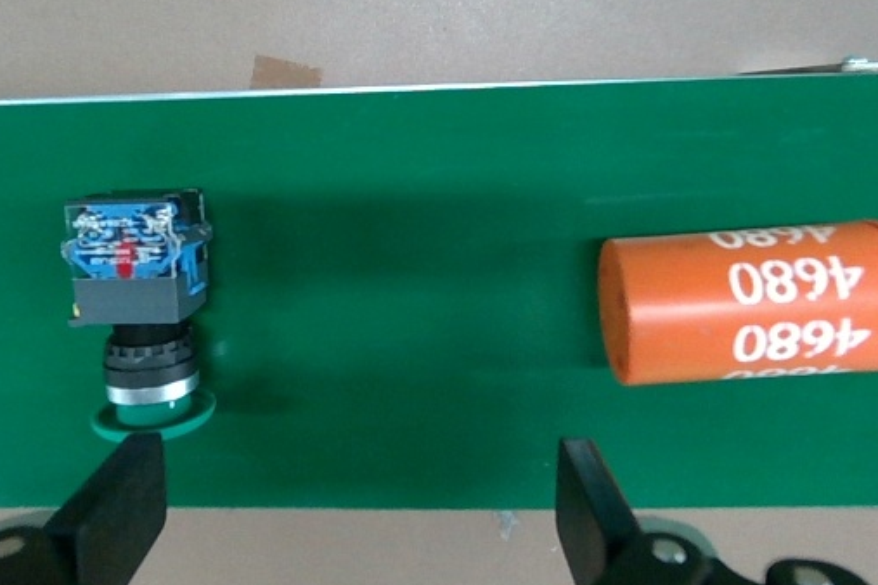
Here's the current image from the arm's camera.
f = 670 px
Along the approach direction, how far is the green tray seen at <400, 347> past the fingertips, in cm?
Estimated 6.5 centimetres.
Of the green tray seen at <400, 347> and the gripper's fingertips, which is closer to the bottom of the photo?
The gripper's fingertips are closer to the bottom edge than the green tray seen at <400, 347>.
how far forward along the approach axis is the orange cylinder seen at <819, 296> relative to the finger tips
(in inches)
It's 1.0 inches.
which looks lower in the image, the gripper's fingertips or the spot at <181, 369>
The gripper's fingertips are lower in the image.
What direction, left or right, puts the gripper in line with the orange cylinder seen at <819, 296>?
It's right for the orange cylinder seen at <819, 296>.
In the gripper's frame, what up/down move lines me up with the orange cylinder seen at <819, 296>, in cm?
Shift 3.3 centimetres up.
